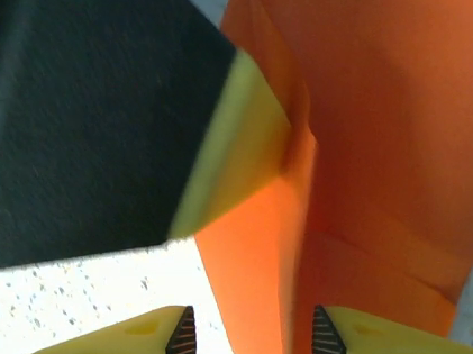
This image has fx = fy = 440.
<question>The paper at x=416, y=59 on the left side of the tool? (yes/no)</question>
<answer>no</answer>
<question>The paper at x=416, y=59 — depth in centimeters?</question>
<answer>The paper at x=416, y=59 sits about 11.6 centimeters away.</answer>
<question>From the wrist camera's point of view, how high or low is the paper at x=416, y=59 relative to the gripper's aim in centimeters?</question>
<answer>Estimate: 4.6 centimeters up.</answer>
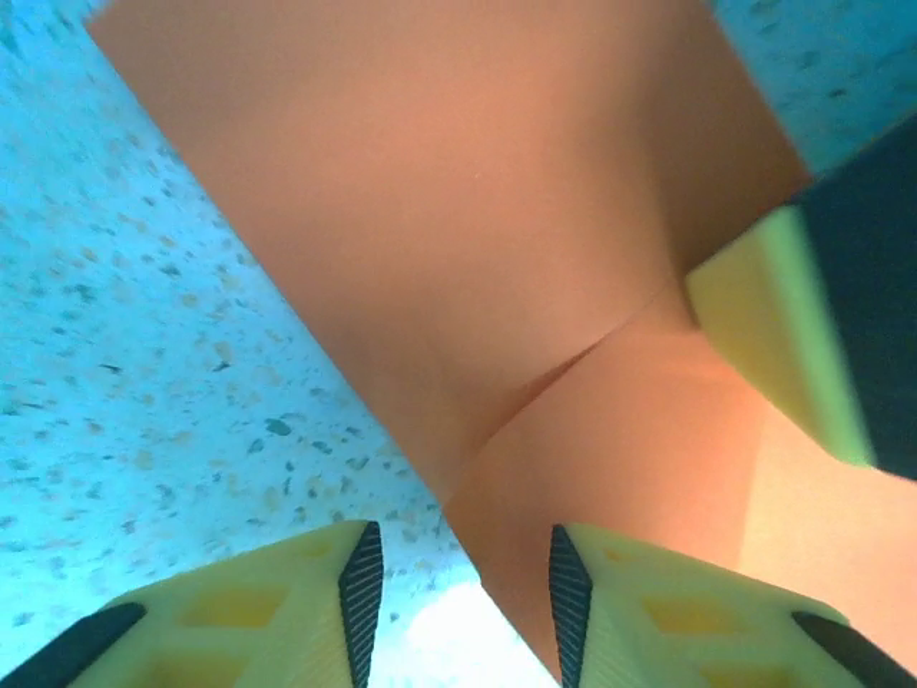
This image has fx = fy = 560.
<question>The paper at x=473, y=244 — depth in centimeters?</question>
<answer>The paper at x=473, y=244 sits about 10.6 centimeters away.</answer>
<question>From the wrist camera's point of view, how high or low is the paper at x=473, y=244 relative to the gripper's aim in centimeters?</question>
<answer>Estimate: 4.1 centimeters up.</answer>
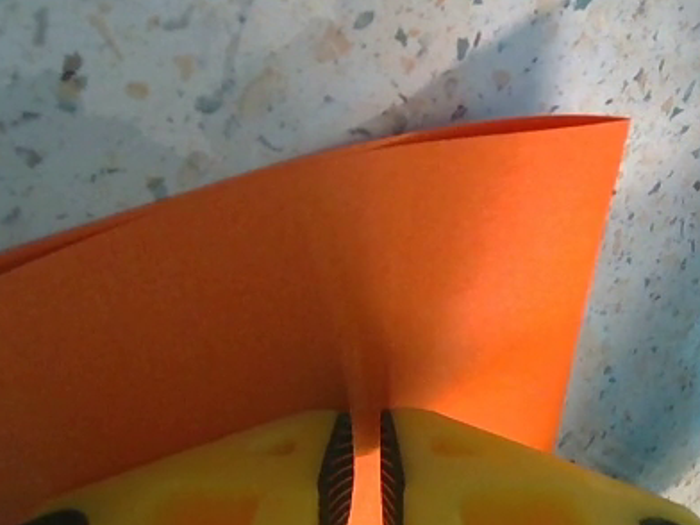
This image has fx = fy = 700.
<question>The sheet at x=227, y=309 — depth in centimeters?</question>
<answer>The sheet at x=227, y=309 sits about 7.5 centimeters away.</answer>
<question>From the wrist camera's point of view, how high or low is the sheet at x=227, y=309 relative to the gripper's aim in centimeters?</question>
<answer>Estimate: 2.7 centimeters up.</answer>
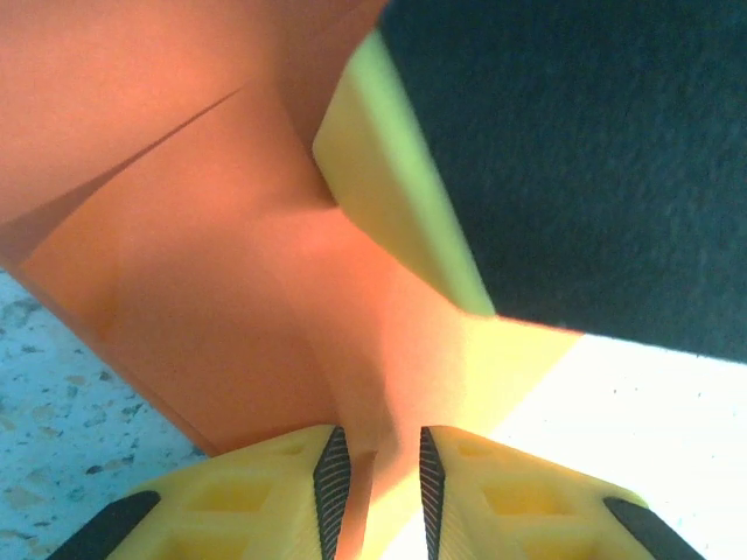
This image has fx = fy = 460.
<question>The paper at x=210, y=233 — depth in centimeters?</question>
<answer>The paper at x=210, y=233 sits about 7.7 centimeters away.</answer>
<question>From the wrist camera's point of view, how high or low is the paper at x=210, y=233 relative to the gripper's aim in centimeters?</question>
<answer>Estimate: 4.5 centimeters up.</answer>
